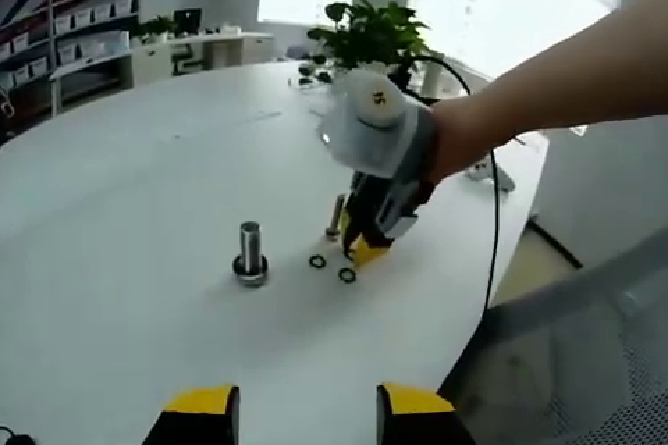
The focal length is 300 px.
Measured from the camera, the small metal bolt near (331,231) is 351mm away.
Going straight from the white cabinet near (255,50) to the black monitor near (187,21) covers 1068mm.
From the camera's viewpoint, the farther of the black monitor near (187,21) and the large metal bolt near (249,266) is the black monitor.
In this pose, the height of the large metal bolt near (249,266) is 67mm.
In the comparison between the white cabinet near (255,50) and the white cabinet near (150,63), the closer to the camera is the white cabinet near (150,63).
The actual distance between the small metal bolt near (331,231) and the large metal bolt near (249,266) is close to 118mm.
